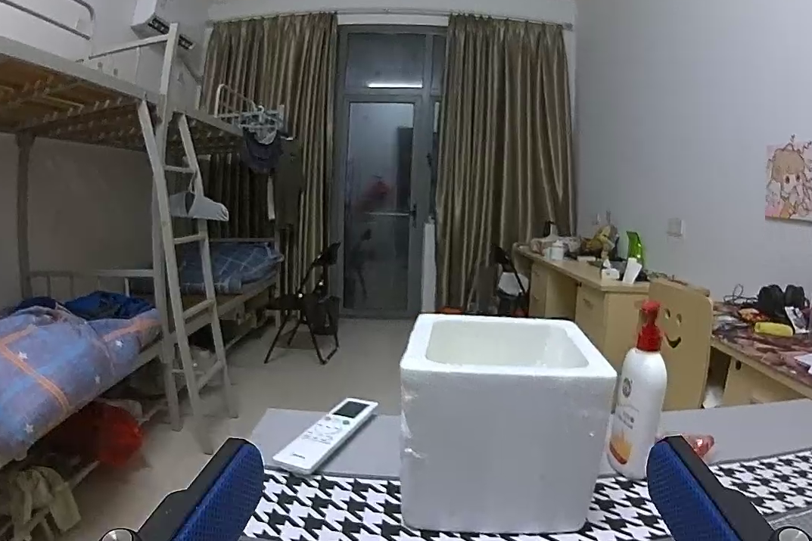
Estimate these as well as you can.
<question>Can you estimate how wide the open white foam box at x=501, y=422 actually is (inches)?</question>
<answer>Just about 6.7 inches.</answer>
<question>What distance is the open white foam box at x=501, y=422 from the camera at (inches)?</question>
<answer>About 14.3 inches.</answer>
